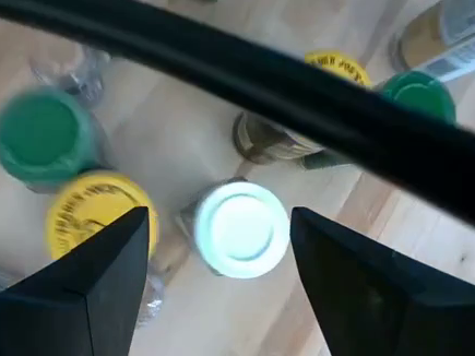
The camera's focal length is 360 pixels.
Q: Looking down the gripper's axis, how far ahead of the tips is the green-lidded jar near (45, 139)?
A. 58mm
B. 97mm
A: A. 58mm
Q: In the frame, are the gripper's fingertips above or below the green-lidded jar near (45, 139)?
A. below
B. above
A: A. below
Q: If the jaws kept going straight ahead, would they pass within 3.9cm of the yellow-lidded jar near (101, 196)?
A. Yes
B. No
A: B. No
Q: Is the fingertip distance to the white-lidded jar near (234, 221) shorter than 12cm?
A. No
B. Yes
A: B. Yes
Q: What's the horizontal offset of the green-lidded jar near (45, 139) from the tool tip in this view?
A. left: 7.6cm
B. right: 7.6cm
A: A. left: 7.6cm
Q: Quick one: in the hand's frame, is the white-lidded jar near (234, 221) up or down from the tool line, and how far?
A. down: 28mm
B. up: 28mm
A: A. down: 28mm
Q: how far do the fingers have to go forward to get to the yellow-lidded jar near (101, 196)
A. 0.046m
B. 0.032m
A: A. 0.046m
